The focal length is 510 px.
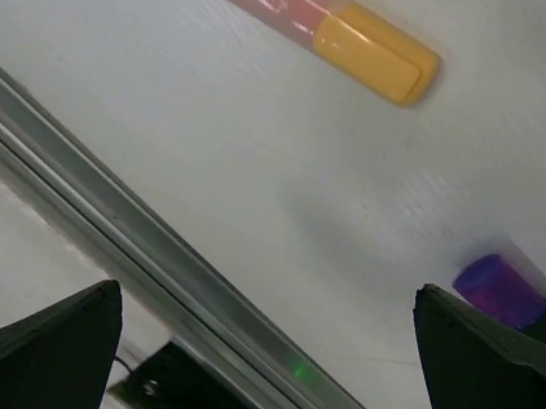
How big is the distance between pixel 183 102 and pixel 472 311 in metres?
0.17

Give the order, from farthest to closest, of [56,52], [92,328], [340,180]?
[56,52], [340,180], [92,328]

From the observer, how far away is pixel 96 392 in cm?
13.0

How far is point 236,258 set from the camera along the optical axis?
11.09 inches

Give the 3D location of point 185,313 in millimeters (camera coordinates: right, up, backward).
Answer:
(-56, -71, -327)

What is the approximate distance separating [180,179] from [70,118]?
0.07m

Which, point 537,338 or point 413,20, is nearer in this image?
point 413,20

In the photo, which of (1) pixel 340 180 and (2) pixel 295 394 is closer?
(1) pixel 340 180

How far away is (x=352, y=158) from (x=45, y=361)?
15.8cm

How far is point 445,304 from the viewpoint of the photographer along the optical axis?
12.1cm

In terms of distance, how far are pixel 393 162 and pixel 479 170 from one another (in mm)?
35

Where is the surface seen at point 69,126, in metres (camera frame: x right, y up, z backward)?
(-0.110, 0.042, -0.279)

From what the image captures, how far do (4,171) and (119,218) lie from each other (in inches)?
3.16

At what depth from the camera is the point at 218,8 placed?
216mm

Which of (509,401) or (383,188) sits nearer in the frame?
(509,401)

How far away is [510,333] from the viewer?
0.10 metres

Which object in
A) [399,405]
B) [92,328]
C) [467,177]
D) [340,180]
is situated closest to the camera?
[92,328]

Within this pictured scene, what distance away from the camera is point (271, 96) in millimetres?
227

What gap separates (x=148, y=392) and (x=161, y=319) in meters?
0.08

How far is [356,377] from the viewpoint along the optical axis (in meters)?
0.29

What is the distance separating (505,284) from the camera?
8.45 inches

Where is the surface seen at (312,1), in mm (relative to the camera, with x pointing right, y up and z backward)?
(15, 75, -190)

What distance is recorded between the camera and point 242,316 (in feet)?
1.01
